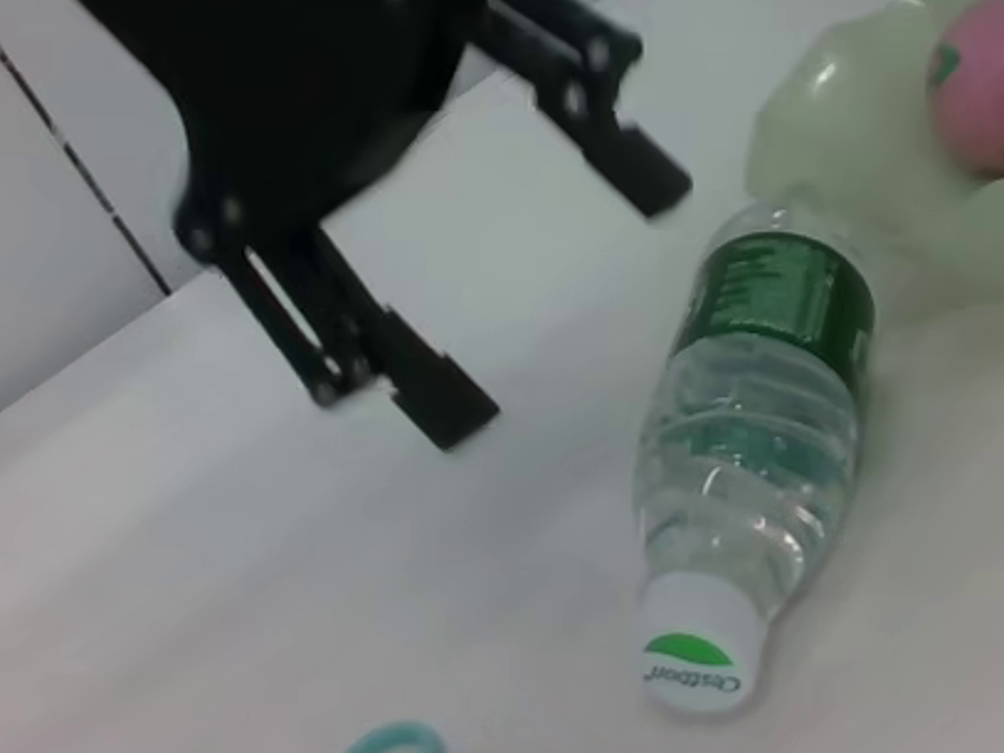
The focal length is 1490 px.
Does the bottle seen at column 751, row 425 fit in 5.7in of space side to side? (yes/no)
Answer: yes
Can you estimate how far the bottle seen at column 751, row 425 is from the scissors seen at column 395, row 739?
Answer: 5.6in
